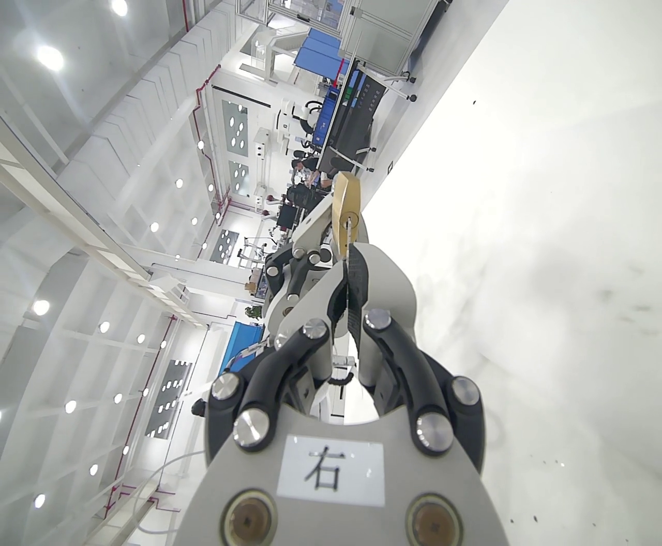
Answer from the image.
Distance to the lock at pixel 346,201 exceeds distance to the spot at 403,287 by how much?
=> 1.7 inches
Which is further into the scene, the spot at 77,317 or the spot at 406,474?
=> the spot at 77,317
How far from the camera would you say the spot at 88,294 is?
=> 130.6 inches
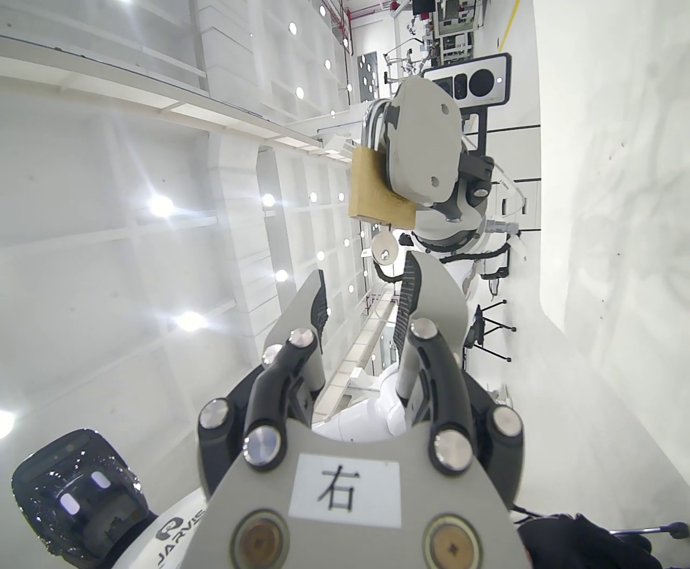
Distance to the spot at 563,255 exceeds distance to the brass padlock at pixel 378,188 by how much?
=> 9.9 inches
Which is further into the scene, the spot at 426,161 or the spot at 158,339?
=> the spot at 158,339
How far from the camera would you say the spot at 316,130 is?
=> 208.4 inches
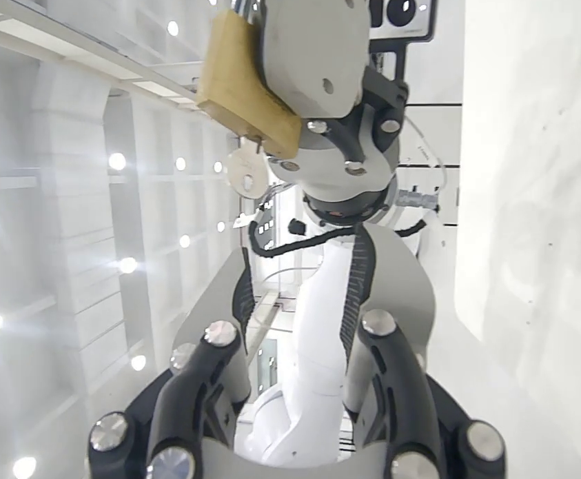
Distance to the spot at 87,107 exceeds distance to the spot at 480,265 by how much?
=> 130.7 inches
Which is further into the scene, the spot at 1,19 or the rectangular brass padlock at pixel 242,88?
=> the spot at 1,19
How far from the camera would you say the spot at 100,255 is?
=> 159.5 inches
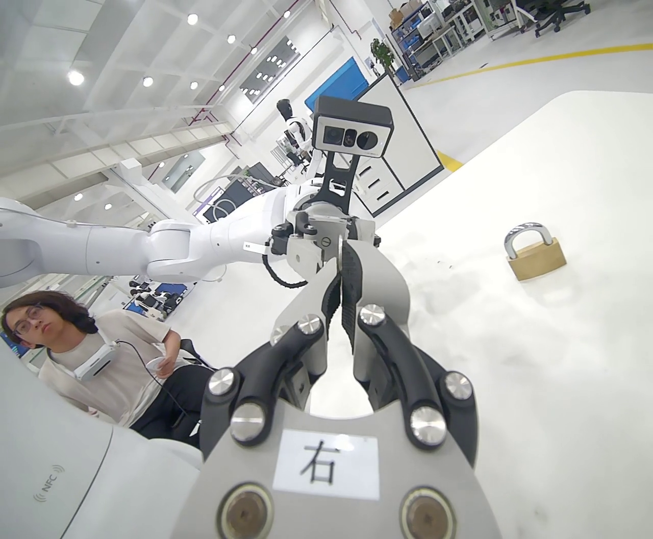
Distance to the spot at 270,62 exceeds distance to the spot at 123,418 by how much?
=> 162.8 inches
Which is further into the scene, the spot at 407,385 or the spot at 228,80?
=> the spot at 228,80
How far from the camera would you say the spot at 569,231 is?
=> 9.3 inches
